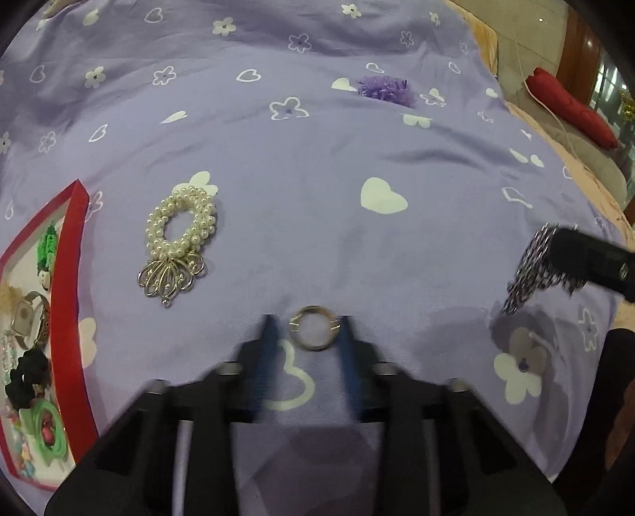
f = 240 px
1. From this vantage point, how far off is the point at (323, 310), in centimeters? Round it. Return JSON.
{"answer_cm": 13}
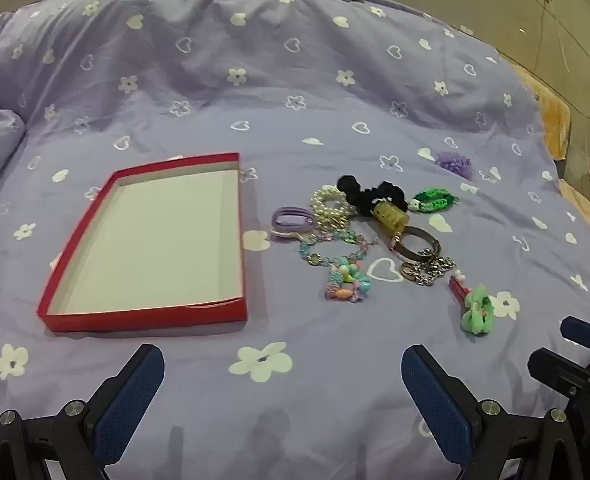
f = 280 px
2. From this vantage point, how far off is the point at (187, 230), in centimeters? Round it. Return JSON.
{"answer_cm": 32}
